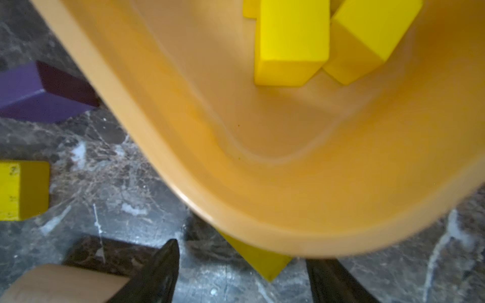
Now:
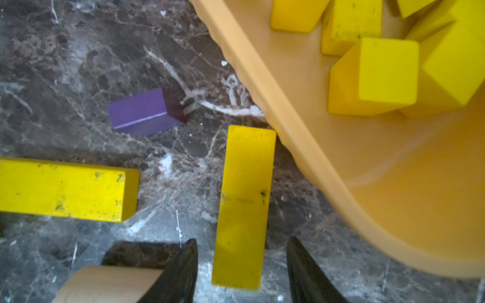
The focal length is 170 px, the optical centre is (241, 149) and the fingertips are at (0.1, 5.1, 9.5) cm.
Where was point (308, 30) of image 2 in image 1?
out of view
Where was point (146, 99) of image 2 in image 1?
[19, 75]
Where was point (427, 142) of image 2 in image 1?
[364, 109]
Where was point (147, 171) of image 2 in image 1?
[59, 162]
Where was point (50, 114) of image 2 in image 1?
out of view
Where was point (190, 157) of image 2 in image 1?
[106, 144]
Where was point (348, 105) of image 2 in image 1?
[266, 73]
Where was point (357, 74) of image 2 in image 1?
[260, 31]
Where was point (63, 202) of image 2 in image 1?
out of view
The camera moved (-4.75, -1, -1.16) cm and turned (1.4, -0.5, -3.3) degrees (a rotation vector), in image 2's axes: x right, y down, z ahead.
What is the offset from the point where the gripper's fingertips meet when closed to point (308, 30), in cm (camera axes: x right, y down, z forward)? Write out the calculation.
Match in image 1: out of view, so can't triangulate
Depth ≈ 11.4 cm
Right of the camera ≈ 4.5 cm
Down from the camera ≈ -7.5 cm
Offset = (right, down, depth) - fingertips = (4.5, -7.5, 11.4) - (0.1, 5.1, 9.5) = (4.4, -12.6, 1.9) cm
Would the fingertips close on that exact spot? no
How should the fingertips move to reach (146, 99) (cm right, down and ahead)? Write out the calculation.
Match in image 1: (19, 75)
Lens distortion: small
With the camera's turn undone = (19, 75) rotated by (-1.4, 0.5, 3.3) degrees = (30, 68)
Shift in x = 30 - 146 = -116 px
Pixels from centre = 30 - 241 = -211 px
Depth = (focal length · move right - pixels from centre · move ahead) / shift = (170 · (-4.75) - (-211) · (-1.16)) / (-116) = (-807.5 - 244.76) / (-116) = -1052.26 / (-116) = 9.1 cm
Right of the camera ≈ -5.0 cm
Down from the camera ≈ -2.5 cm
Offset = (right, down, depth) - fingertips = (-5.0, -2.5, 9.1) - (0.1, 5.1, 9.5) = (-5.1, -7.6, -0.4) cm
Would the fingertips close on that exact spot? no
